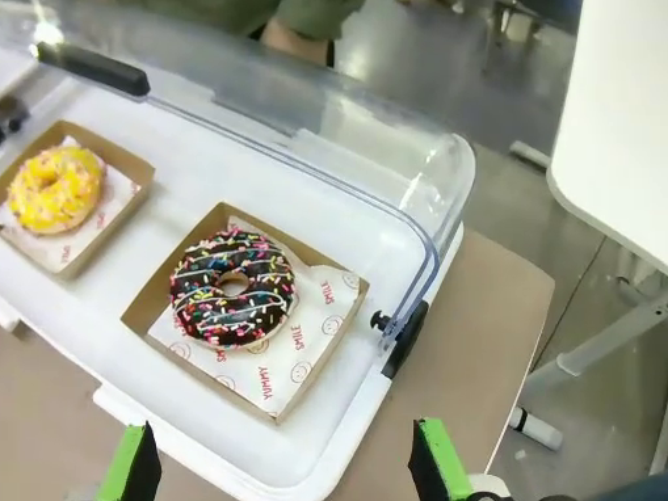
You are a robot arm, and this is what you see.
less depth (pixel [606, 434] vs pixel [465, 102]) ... pixel [606, 434]
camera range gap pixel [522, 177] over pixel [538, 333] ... 1.31 meters
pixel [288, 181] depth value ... 0.44 meters
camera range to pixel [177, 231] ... 0.40 meters
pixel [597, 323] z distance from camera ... 1.37 meters
